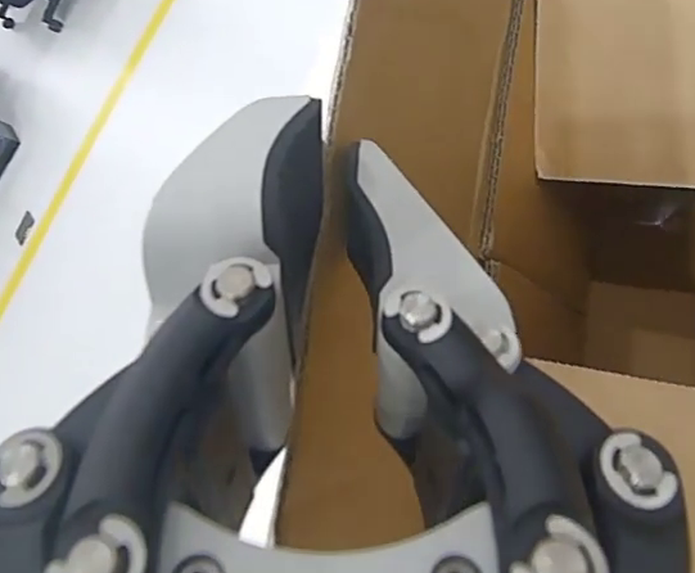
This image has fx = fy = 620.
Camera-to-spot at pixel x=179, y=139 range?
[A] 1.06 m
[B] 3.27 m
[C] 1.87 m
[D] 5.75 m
[C]

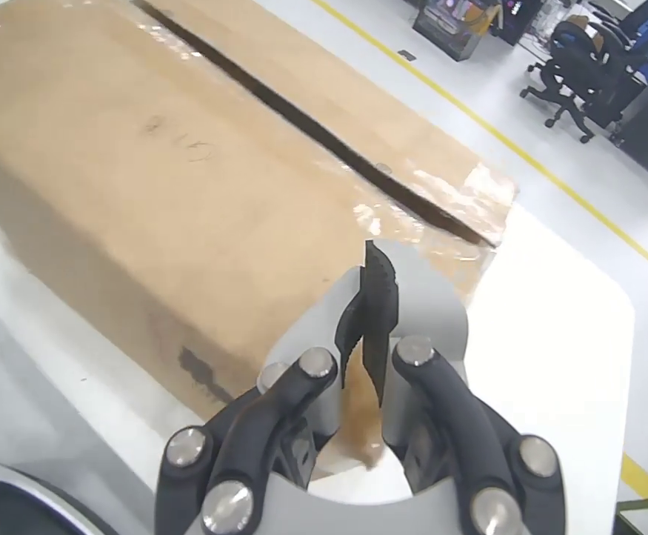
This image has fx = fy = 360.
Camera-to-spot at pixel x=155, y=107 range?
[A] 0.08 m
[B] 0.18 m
[B]

